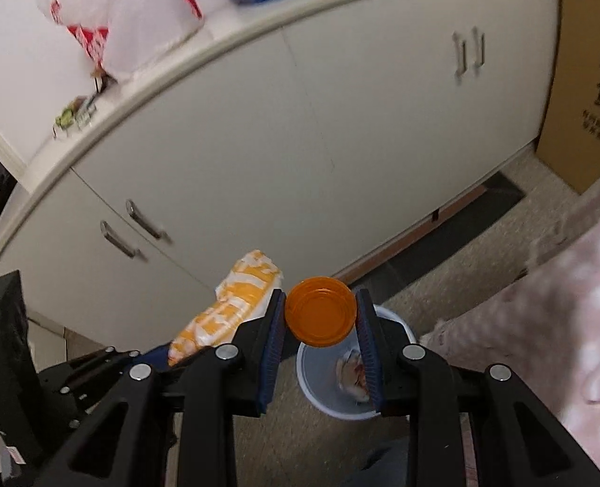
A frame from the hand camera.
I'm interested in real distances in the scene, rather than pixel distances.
(1) How distant is the spot at pixel (229, 255) from the spot at pixel (492, 287)?
Solution: 0.740 m.
(2) Are the camera and the spot at pixel (229, 255) separated by more than 0.3 m? Write 1 for yes and 0 for no.
Solution: 1
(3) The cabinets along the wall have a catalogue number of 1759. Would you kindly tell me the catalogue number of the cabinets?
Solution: It is 1759.
(4) Find the distance between the speckled floor seen at (464, 268) and the camera.
Solution: 0.792 m.
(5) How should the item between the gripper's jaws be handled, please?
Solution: Keep a steady, gentle grip on it so it neither slips nor gets crushed.
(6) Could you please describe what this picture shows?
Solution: A black gripper holds a round orange item above a speckled floor, with a whitish round bin below it, pale cabinets behind, and patterned pink fabric to the right.
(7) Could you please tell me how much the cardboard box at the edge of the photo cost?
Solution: The photo can't tell me that.
